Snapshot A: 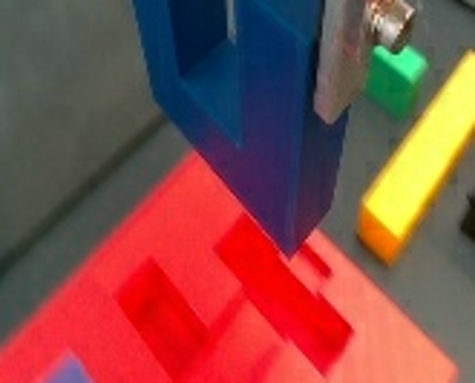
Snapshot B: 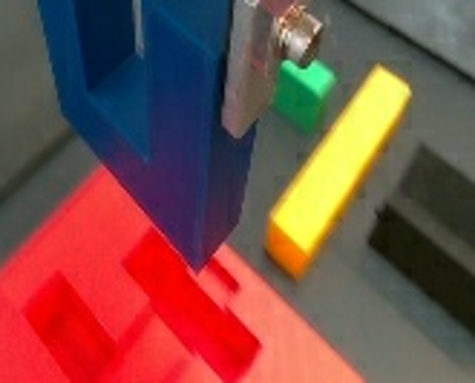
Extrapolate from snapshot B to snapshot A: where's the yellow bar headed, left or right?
right

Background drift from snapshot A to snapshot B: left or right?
left

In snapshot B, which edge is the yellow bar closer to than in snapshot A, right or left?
left

